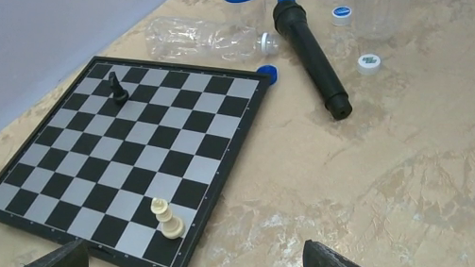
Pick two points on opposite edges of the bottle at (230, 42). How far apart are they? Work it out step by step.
Physical size ≈ 20.8 cm
Endpoints: (145, 37), (278, 46)
Apparent size = √((278 - 145)² + (46 - 37)²) = 133 px
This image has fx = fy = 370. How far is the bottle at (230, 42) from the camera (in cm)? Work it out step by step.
Depth = focal length × physical size / apparent size = 370 × 20.8 / 133 = 57.9 cm
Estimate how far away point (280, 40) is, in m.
0.578
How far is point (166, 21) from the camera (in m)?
0.605
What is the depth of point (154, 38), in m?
0.585
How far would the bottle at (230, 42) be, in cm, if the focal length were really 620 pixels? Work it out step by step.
Depth = focal length × physical size / apparent size = 620 × 20.8 / 133 = 97.0 cm
